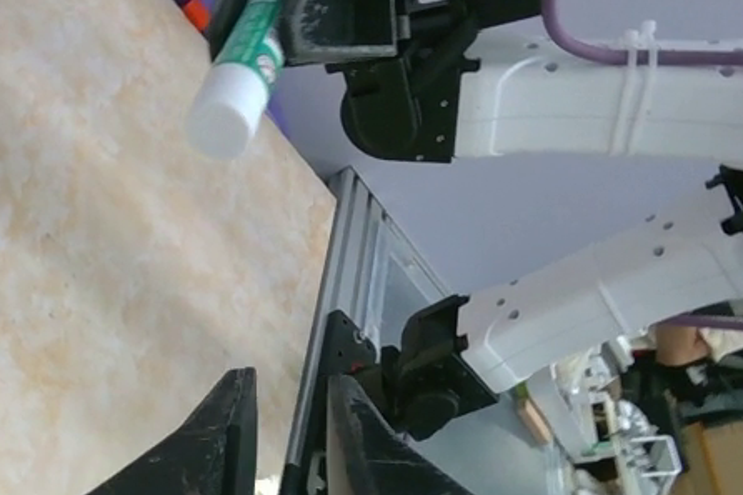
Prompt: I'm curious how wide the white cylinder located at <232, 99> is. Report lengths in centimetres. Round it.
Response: ~2 centimetres

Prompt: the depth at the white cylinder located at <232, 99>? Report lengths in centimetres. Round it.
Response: ~20 centimetres

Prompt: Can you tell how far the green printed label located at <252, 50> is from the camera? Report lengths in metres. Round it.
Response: ~0.21 metres

